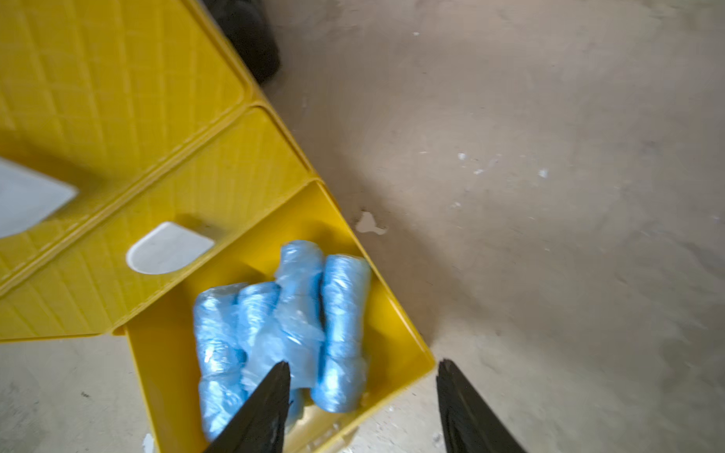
[request] Which one is more in the foreground, the point at (216,245) or the point at (499,129)?
[reply] The point at (216,245).
[request] Which one is more in the foreground, the point at (571,159) or the point at (356,97)?
[reply] The point at (571,159).
[request] Which one is more in the foreground, the point at (581,320) or the point at (614,156)?
[reply] The point at (581,320).
[request] So how far is the point at (581,320) from the point at (499,129), in centimeters?
[reply] Around 16.9 cm.
[request] How much distance separates the camera from the point at (592,135), in centimeters?
[reply] Around 23.9 cm.
[request] How far is the point at (356,97) to the point at (592,135), in centimeters?
[reply] Around 23.4 cm.
[request] Compute the norm of the vector from the point at (571,159) to the point at (216,245). Measure in centimeters.
[reply] Around 30.4 cm.
